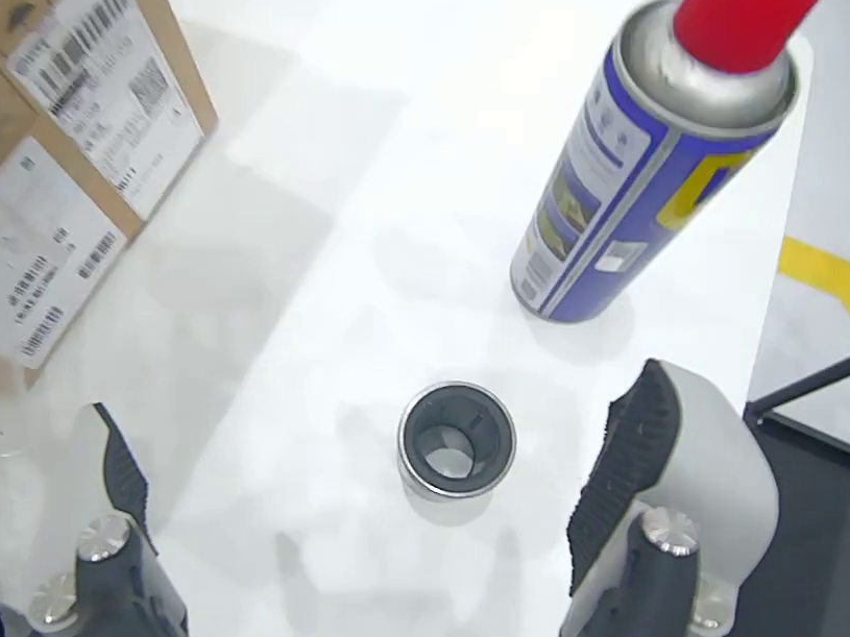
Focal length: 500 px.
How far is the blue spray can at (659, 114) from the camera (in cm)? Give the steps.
Physical span ≈ 6.2 cm
Edge pixels: (602, 59), (729, 183)
Apparent span = √((729 − 602)² + (183 − 59)²) = 177 px
Depth = focal length × physical span ÷ apparent span = 500 × 6.2 ÷ 177 = 17.5 cm
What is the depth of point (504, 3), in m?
0.377
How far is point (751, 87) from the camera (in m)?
0.142
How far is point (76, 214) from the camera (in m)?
0.269
